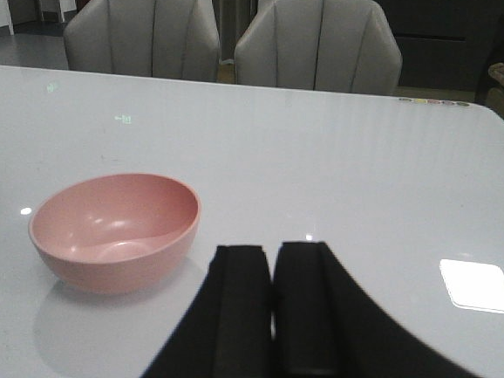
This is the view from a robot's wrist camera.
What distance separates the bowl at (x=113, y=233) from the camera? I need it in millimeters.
I'd estimate 402 mm.

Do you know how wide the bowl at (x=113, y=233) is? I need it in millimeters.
My estimate is 121 mm.

